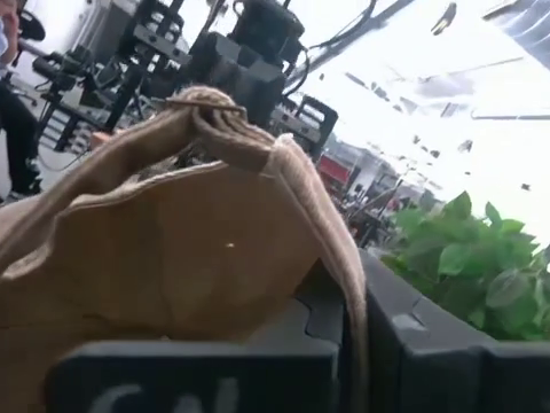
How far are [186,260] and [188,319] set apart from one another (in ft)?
0.067

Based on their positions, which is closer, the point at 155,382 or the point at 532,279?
the point at 155,382

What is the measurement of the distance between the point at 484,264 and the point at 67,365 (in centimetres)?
36.6

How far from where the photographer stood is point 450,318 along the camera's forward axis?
0.207 feet

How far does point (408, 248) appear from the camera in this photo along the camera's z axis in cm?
36.3

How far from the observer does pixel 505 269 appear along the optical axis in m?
0.327

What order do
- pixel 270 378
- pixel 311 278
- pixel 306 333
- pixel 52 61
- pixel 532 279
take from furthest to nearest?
pixel 52 61
pixel 532 279
pixel 311 278
pixel 306 333
pixel 270 378

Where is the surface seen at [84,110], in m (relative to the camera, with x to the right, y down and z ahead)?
(-0.885, -0.446, 1.787)

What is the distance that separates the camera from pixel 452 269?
1.075 ft

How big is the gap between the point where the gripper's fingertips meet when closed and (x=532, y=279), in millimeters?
298

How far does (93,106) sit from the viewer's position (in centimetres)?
181.4

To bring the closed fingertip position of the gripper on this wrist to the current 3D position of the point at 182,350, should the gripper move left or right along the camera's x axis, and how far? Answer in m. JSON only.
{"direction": "left", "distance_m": 0.027}

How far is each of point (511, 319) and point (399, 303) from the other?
0.316m

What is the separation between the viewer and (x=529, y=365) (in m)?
0.032

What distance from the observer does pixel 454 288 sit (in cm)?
33.2

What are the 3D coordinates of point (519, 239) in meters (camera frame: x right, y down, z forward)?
(0.236, 0.032, 0.340)

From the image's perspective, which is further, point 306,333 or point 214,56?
point 214,56

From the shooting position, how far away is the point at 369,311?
0.073 meters

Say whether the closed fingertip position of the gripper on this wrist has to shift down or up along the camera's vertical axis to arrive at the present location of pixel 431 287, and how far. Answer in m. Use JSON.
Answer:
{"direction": "down", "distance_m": 0.058}

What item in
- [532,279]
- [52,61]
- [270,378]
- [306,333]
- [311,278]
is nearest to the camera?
[270,378]

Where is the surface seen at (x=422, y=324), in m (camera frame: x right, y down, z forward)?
(0.025, 0.020, 0.061)

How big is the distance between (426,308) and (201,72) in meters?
0.296

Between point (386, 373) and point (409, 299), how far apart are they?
0.56 inches

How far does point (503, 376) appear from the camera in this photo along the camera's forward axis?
0.107 feet

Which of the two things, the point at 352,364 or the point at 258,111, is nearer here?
the point at 352,364

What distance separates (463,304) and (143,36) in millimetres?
370

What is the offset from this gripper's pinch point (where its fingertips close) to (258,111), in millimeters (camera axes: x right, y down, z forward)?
(-33, -102, 222)
